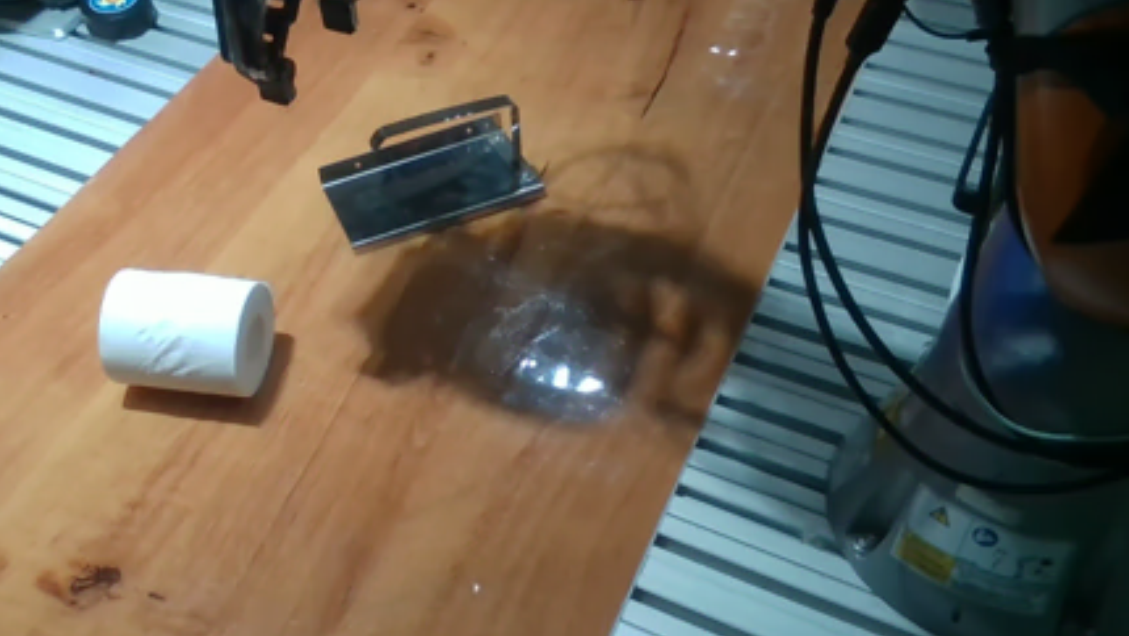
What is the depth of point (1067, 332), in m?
0.537
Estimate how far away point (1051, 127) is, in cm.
49.7
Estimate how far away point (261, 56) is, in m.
0.758
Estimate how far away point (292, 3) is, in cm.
76.4
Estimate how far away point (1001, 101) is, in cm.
52.2
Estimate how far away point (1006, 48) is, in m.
0.512
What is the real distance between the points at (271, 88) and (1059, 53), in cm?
47.9
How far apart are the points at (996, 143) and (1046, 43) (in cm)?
5.6
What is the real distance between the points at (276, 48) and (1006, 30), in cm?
44.0
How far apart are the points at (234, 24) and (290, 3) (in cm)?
4.1
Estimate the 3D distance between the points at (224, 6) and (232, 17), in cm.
0.8
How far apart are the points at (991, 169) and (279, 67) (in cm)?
44.1
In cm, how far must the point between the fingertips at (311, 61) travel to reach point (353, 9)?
4.9
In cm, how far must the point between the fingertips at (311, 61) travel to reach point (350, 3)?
4.9
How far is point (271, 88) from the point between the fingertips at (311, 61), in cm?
5.9
